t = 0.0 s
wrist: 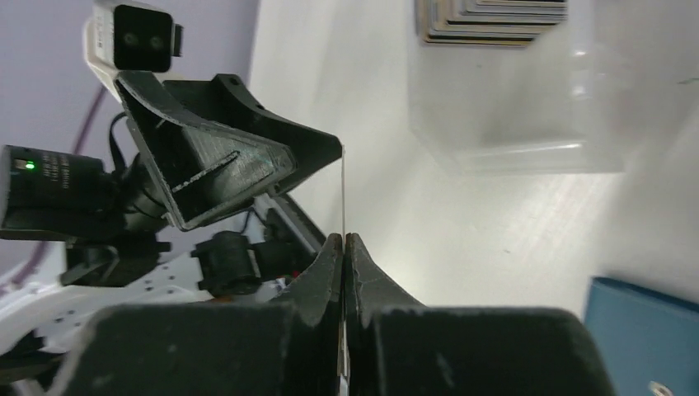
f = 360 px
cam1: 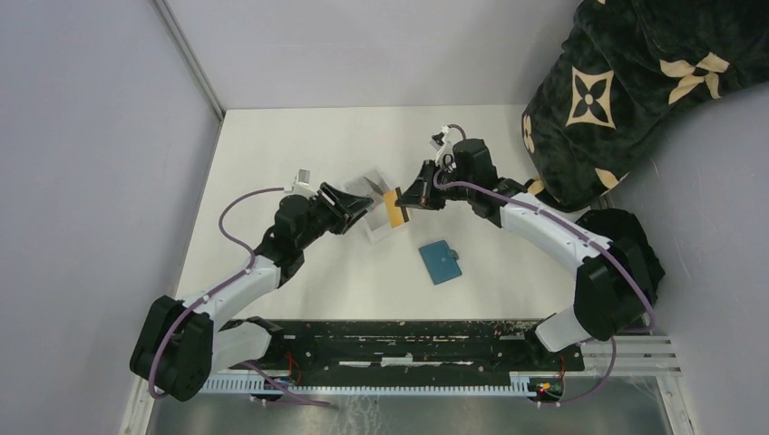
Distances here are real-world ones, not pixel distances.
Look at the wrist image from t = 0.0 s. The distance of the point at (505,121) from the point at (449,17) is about 3.9 inches.
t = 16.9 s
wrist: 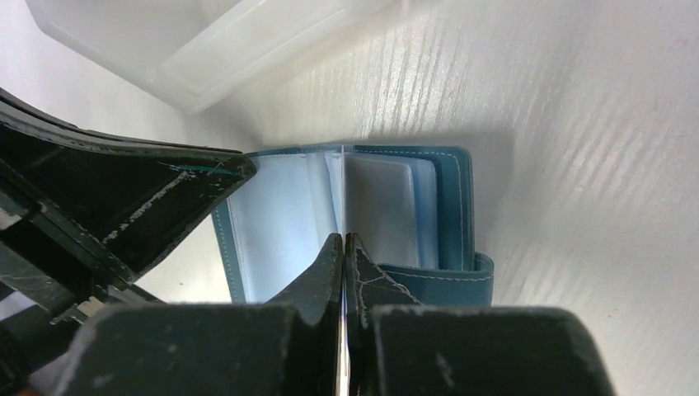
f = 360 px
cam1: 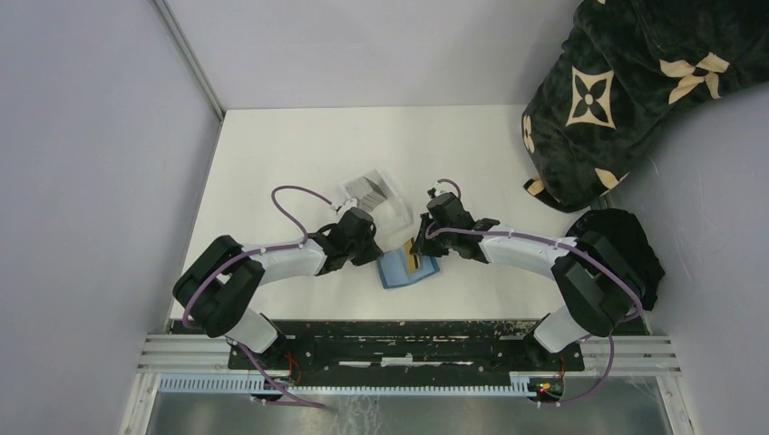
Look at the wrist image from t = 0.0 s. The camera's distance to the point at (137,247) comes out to 12.1 inches.
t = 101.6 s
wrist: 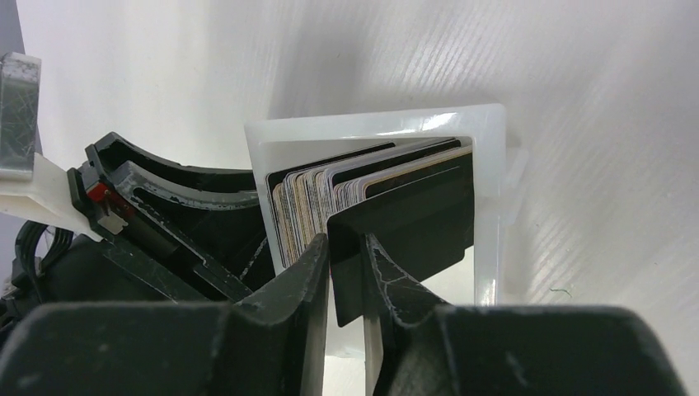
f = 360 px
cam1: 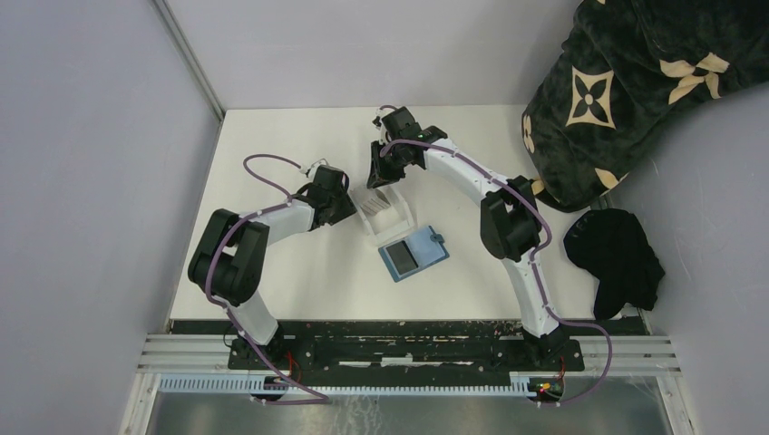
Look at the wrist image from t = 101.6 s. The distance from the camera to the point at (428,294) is 3.3 inches.
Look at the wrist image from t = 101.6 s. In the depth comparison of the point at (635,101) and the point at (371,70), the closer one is the point at (635,101).
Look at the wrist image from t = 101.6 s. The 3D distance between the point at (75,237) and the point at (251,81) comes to 6.0 inches.
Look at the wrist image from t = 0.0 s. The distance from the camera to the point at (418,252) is 14.8 inches.
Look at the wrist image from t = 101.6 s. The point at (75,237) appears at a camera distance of 6.5 inches.
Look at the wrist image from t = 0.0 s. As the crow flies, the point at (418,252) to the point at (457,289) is 2.2 inches.
